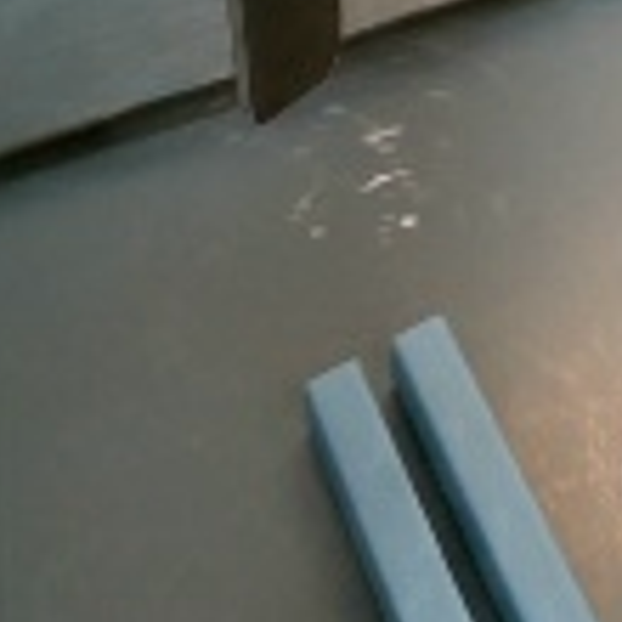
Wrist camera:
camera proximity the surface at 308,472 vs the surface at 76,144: The surface at 308,472.
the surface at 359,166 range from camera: 28.3 cm.
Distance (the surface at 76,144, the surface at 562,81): 15.8 cm.
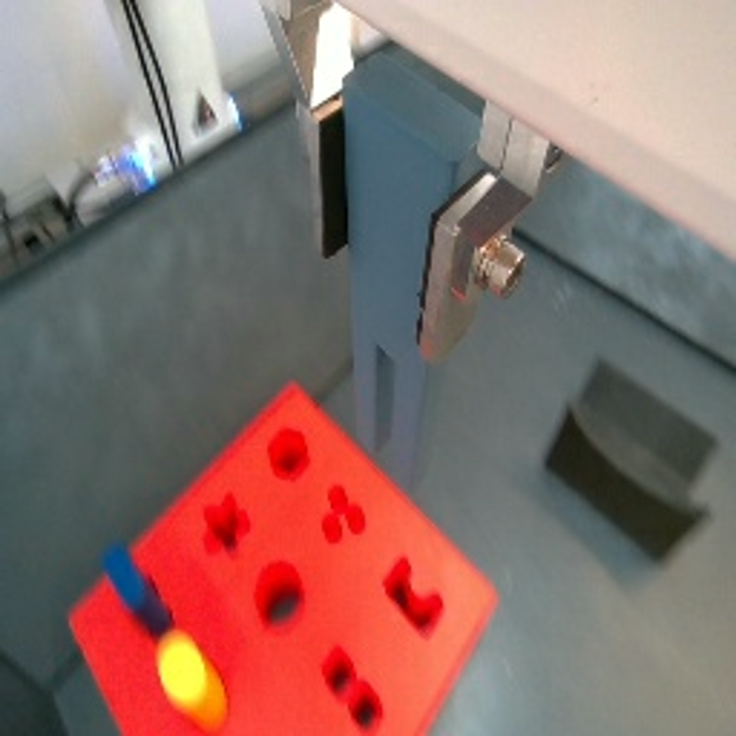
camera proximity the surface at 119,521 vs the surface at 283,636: The surface at 283,636.
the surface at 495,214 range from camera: 10.6 cm.
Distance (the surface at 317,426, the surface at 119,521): 18.1 cm.
